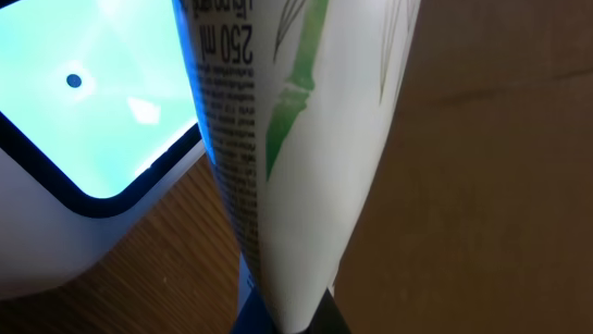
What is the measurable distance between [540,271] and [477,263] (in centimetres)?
4.5

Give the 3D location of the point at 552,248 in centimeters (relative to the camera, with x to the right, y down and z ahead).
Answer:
(18.8, 6.0, 25.6)

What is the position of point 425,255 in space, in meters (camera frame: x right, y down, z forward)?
(0.109, 0.074, 0.295)

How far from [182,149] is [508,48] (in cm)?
17.4

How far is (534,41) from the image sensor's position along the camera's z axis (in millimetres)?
181

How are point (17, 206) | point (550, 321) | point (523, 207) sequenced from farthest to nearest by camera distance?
point (550, 321)
point (523, 207)
point (17, 206)

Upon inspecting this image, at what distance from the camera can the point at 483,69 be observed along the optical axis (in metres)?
0.196

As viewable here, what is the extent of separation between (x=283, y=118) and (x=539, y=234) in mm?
266

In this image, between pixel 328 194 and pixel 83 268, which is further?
pixel 83 268

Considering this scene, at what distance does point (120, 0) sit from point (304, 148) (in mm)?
95

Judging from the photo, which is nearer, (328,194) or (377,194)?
(328,194)

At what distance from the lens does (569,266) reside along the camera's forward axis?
0.856 feet

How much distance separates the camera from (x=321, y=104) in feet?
0.205

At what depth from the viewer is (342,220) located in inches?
2.81

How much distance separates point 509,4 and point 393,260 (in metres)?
0.214

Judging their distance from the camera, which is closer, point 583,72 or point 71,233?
point 71,233

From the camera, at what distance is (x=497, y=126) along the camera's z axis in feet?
0.701

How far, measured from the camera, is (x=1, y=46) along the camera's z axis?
0.308ft

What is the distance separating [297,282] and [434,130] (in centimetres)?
18.5

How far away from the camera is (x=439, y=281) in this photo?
309 millimetres

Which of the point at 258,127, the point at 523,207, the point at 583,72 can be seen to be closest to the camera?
the point at 258,127

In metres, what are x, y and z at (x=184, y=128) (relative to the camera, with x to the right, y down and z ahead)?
(-0.044, -0.015, 0.139)

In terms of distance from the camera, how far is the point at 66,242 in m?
0.110
